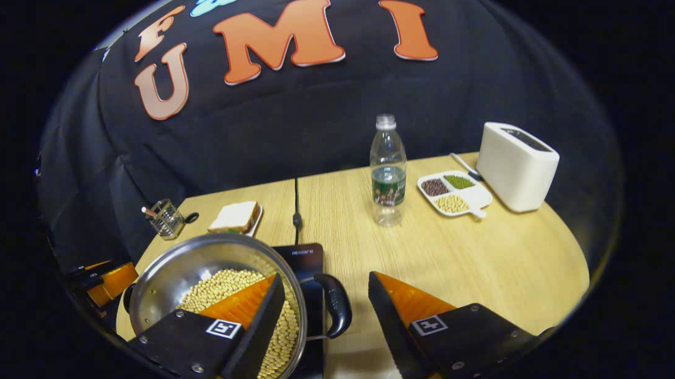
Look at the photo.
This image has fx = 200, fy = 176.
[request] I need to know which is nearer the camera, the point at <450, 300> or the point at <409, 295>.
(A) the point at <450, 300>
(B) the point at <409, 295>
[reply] (B) the point at <409, 295>
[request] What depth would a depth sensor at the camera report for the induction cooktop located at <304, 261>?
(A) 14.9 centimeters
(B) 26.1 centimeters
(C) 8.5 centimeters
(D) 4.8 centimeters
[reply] (B) 26.1 centimeters
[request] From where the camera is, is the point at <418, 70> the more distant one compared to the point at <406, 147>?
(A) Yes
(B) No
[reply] (B) No
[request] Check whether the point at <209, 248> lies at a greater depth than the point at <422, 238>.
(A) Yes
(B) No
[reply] (B) No
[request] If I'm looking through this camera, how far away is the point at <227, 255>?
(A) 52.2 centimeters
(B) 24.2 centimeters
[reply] (B) 24.2 centimeters
